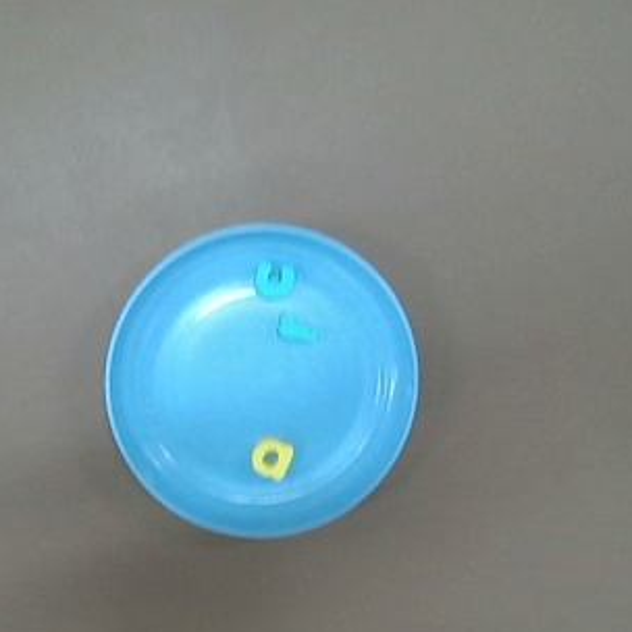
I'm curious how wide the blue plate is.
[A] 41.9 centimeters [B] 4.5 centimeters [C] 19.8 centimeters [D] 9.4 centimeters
C
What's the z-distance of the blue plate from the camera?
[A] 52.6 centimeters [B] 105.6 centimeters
A
